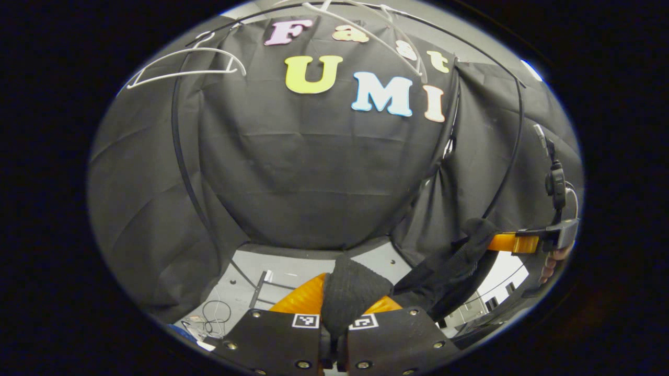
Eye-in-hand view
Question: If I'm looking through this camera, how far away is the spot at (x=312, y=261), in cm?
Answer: About 107.4 cm.

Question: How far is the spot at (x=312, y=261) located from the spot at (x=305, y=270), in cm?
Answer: About 9.4 cm.

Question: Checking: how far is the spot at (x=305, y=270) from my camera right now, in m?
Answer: About 1.009 m.

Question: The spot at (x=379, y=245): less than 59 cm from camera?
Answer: Nope.

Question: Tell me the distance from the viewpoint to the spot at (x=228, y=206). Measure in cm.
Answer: About 96.6 cm.

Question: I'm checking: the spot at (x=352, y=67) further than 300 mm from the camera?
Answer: Yep.

